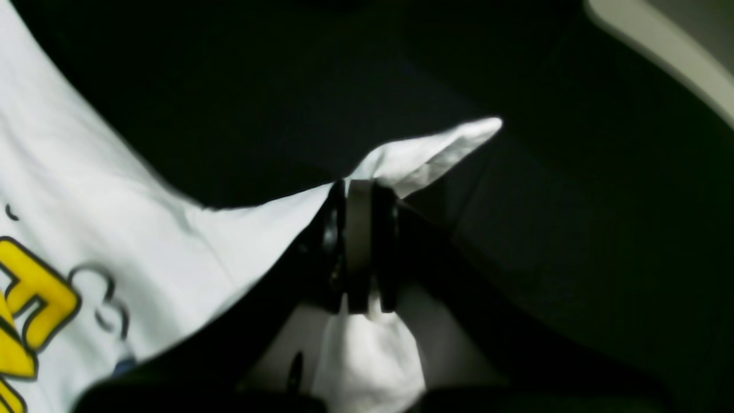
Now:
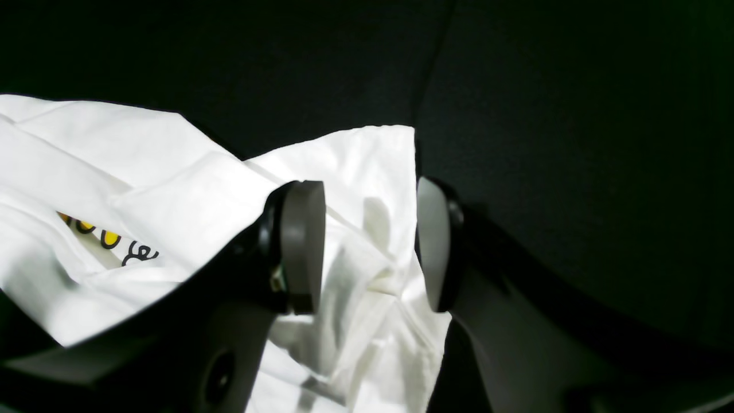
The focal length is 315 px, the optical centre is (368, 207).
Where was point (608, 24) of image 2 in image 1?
[654, 280]
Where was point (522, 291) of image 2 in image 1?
on the gripper
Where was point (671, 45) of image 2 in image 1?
[721, 331]
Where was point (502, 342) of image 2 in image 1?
on the gripper
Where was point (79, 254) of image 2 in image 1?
out of view
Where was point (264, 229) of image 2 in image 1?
on the gripper
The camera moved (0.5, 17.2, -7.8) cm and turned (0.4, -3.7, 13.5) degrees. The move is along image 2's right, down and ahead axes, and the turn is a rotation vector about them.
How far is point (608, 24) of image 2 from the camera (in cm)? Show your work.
Same point in image 1: (654, 280)
Lens distortion: small
Without the rotation = (654, 280) rotated by (-0.4, 3.7, -13.5) degrees = (704, 211)
Disparity in y = 211 - 24 = 187 px
Pixels from centre = 211 - 207 = 4 px
Depth = (focal length * move down - pixels from centre * move ahead) / disparity = (315 * 17.2 - 4 * (-7.8)) / 187 = (5418 - (-31.2)) / 187 = 5449.2 / 187 = 29.1 cm
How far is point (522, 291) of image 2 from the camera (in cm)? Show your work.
Same point in image 1: it moves with the camera, so can't triangulate
Depth: about 6.2 cm
